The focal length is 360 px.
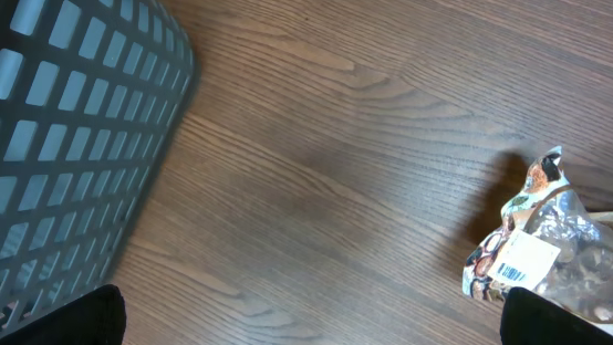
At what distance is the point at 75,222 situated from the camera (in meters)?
0.321

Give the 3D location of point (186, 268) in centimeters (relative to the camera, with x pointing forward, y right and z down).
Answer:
(42.0, -14.1, 11.3)

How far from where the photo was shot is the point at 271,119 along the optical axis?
1.318 feet

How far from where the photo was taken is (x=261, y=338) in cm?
40.5

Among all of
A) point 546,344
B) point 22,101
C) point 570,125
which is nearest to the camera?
point 546,344

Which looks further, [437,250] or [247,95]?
[247,95]

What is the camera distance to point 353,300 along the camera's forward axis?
38.7 centimetres

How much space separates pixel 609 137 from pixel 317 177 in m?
0.291

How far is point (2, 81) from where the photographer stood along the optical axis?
7.68 inches

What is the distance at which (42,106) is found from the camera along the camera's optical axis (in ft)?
0.746

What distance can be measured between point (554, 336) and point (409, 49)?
0.353 m

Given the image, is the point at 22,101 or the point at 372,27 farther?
the point at 372,27

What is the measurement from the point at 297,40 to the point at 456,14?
0.168 meters

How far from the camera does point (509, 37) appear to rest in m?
0.360

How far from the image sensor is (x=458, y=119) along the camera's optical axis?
36.9cm

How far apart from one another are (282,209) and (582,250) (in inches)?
11.09

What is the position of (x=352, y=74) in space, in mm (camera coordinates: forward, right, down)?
(387, 49, -105)

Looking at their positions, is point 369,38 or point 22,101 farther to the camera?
point 369,38

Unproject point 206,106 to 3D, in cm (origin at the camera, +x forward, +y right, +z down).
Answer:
(41.4, -11.5, -7.5)

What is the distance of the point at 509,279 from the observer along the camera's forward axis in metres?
0.308

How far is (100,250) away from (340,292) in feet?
0.860

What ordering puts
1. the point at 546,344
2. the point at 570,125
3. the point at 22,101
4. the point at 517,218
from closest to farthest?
1. the point at 546,344
2. the point at 22,101
3. the point at 517,218
4. the point at 570,125

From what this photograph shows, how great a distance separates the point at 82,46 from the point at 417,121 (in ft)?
0.979
